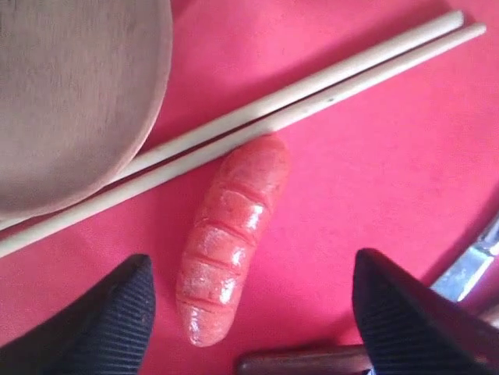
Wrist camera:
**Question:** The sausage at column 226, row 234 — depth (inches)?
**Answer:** roughly 5.9 inches

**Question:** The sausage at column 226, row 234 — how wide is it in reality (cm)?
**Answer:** roughly 2.7 centimetres

